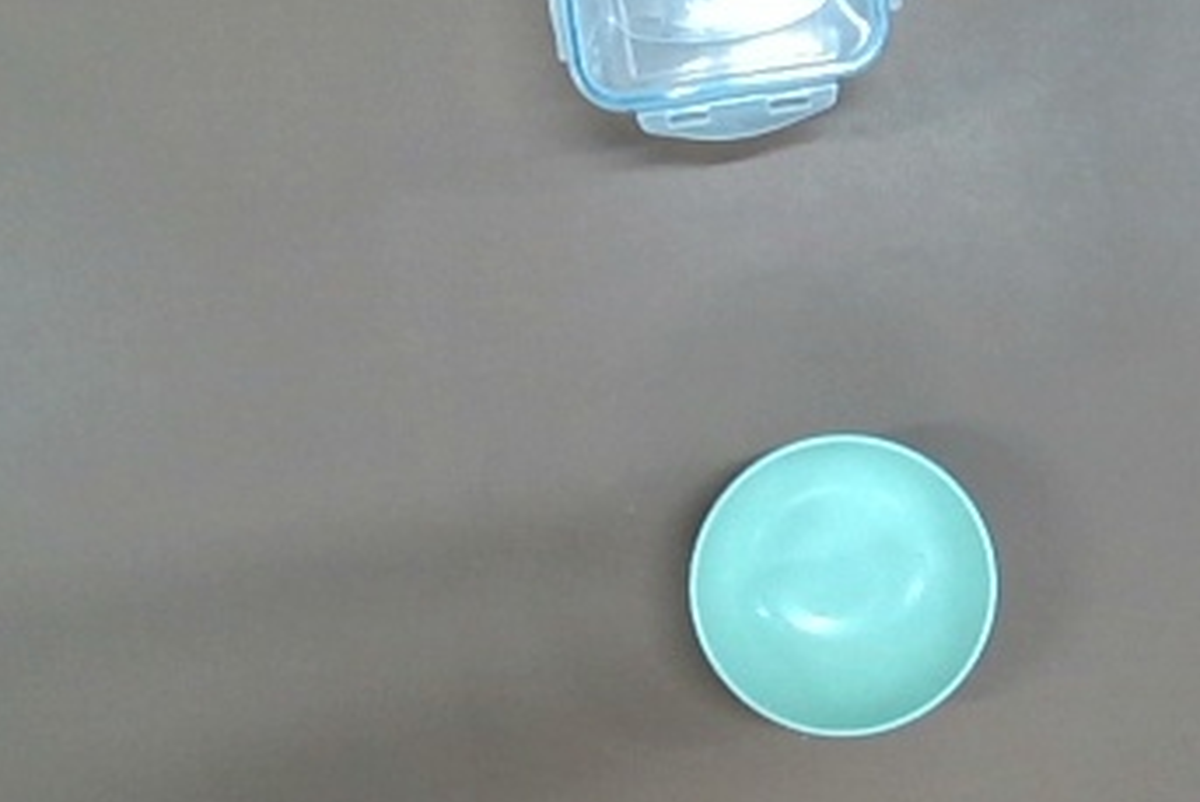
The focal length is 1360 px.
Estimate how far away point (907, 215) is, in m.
0.622
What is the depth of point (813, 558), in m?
0.635
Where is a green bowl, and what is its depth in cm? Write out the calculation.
Pixel: (844, 562)
Edge pixels: (690, 584), (995, 584)
Apparent span = 995 - 690 = 305 px
Real span: about 13.7 cm
Depth = focal length * real span / apparent span = 1360 * 13.7 / 305 = 61.1 cm
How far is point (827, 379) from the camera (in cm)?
63.3
